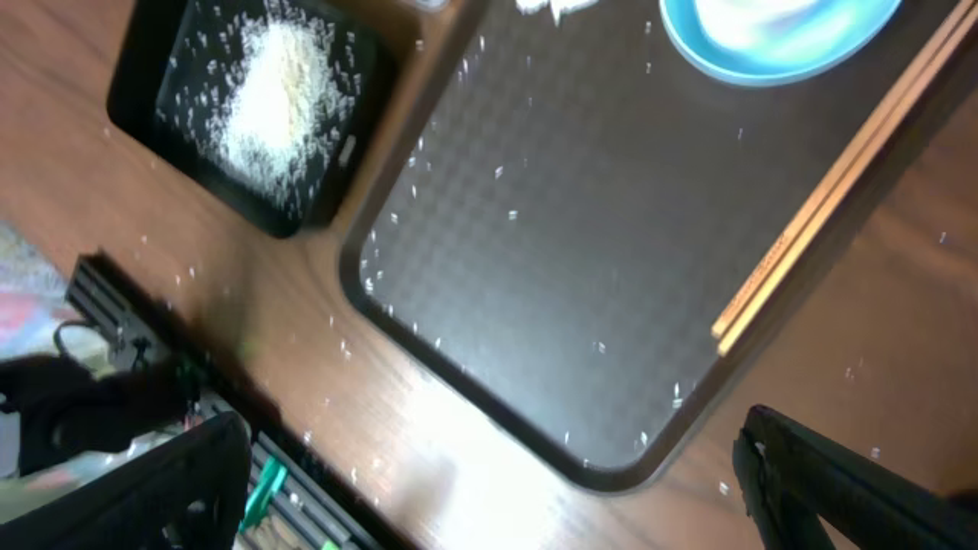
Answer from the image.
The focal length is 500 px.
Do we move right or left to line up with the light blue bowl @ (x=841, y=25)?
right
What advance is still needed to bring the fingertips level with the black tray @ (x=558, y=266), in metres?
0.259
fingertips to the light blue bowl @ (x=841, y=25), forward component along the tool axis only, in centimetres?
22.7
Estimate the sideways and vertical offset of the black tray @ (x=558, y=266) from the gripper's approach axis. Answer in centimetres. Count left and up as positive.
[-5.2, -7.5]
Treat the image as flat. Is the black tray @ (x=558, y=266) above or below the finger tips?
above
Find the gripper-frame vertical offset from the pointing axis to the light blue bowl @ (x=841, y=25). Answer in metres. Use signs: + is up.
0.083
